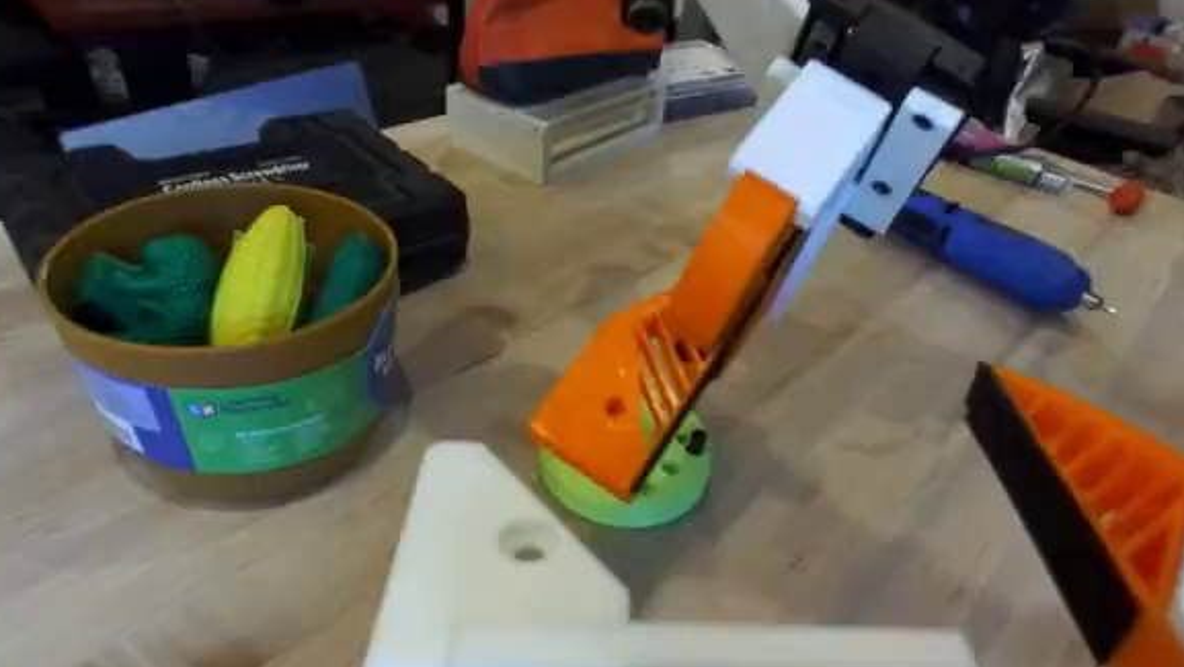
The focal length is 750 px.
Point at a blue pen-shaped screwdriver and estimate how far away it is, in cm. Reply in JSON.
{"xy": [979, 247], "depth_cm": 57.1}
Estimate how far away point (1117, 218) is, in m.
0.727
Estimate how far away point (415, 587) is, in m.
0.097
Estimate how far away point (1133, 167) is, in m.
1.232
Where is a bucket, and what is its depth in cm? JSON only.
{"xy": [245, 421], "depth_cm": 30.1}
